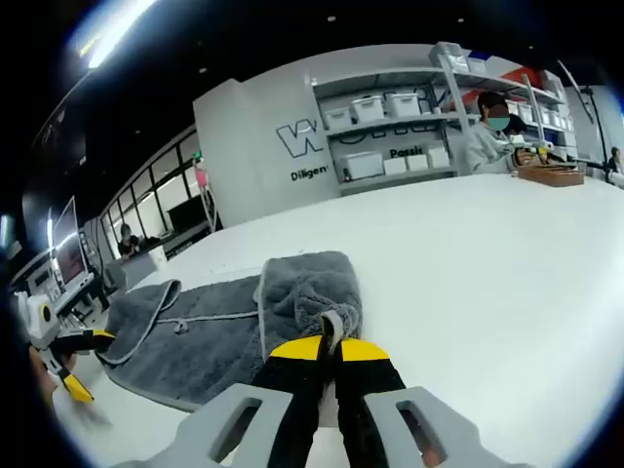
**Question:** Estimate the distance between the camera and point column 403, row 369. Answer in a sentence.
**Answer:** It's about 0.12 metres away.

**Question:** what's the real distance point column 321, row 118 to point column 251, row 77
Answer in a sentence.
**Answer:** It's about 1.58 metres.

**Question:** what depth is point column 365, row 88 at
Tell me briefly.
**Answer:** About 1.93 metres from the camera.

**Question:** hey which is further back, point column 321, row 118 or point column 251, row 77
Answer in a sentence.
**Answer:** The more distant is point column 251, row 77.

**Question:** What's the depth to point column 178, row 345? Tell me briefly.
**Answer:** Looks like 0.19 metres.

**Question:** Report the depth value at point column 273, row 75. Tell me briefly.
**Answer:** Approximately 2.08 metres.

**Question:** Camera-to-point column 308, row 374 range? Tell me briefly.
**Answer:** Maybe 0.07 metres.

